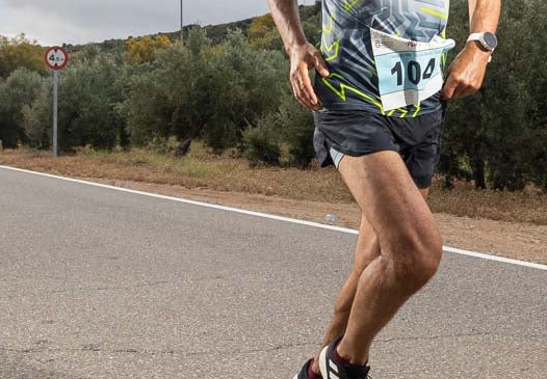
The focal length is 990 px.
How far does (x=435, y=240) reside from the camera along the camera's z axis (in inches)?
124

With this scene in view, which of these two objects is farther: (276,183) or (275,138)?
(275,138)

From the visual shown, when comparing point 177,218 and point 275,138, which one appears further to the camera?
point 275,138

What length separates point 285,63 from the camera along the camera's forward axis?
34.2m

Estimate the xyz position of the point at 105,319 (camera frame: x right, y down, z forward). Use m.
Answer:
(-0.96, 0.74, 5.74)

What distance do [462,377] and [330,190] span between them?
41.8 feet

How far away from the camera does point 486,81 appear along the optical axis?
15.5 meters

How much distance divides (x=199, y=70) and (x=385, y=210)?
29174 millimetres

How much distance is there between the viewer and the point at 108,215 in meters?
12.0

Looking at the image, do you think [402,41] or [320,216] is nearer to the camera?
[402,41]

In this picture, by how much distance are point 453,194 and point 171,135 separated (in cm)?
1818

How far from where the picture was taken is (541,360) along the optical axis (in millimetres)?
4782

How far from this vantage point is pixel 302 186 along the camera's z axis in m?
17.9

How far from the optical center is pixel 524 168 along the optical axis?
16214 mm

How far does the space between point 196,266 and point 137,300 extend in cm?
153

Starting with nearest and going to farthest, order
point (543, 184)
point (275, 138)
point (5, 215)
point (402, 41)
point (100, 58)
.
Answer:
point (402, 41)
point (5, 215)
point (543, 184)
point (275, 138)
point (100, 58)

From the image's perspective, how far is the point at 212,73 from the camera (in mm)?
31806

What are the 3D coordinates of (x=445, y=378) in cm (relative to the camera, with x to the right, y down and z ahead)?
(76, 83, 441)

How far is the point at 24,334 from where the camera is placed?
5311mm

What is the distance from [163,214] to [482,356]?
25.4 ft

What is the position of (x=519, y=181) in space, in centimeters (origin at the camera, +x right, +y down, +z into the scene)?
(412, -14, 1656)

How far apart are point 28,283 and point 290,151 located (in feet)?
64.4

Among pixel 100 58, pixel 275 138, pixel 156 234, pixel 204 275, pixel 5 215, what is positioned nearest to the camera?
pixel 204 275
